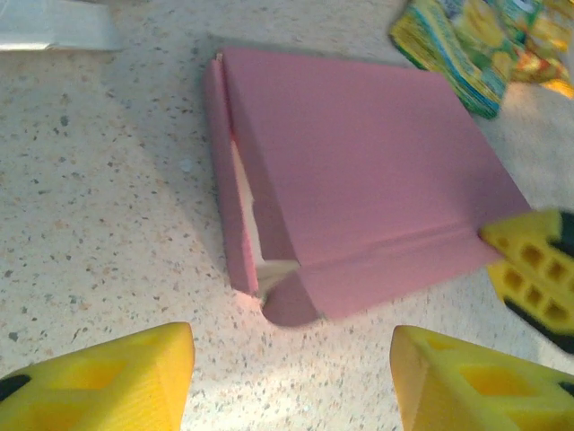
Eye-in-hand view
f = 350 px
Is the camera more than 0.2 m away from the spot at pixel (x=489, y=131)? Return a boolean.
true
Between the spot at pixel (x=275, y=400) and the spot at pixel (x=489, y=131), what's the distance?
0.330 m
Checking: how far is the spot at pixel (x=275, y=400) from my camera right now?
0.220 m
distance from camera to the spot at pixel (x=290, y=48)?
0.246 m
